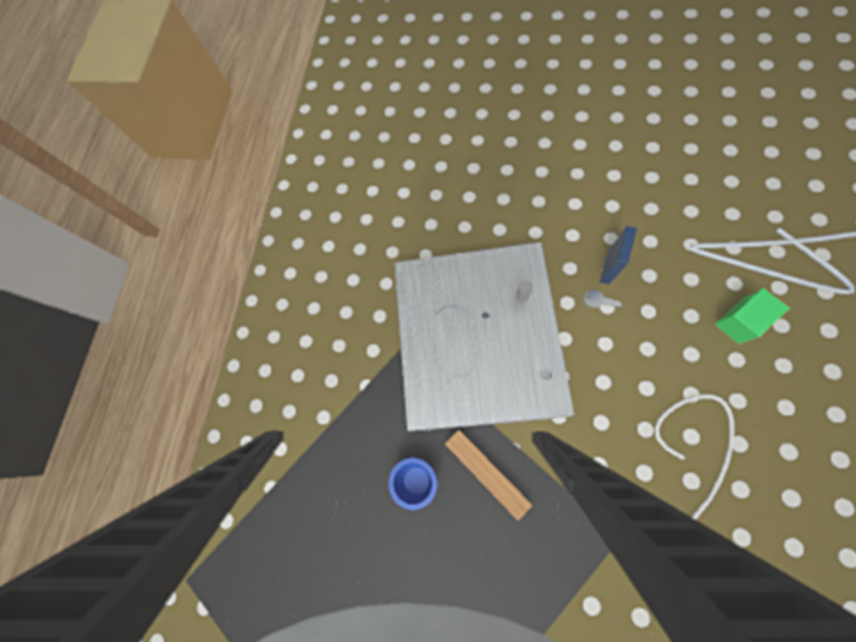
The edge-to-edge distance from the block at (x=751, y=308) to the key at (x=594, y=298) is 10 cm.
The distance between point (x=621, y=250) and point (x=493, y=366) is 17 cm.
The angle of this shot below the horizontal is 72°.
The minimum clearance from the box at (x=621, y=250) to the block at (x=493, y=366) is 6 cm.
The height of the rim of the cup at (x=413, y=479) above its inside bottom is 3 cm.
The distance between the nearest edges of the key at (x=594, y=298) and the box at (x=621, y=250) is 1 cm.
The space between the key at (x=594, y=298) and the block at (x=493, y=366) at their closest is 4 cm.
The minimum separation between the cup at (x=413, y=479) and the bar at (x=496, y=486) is 3 cm.
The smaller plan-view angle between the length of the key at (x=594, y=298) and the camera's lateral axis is 19°.
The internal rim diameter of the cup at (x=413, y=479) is 4 cm.
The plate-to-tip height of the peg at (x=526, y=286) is 3 cm.
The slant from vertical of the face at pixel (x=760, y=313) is 90°.
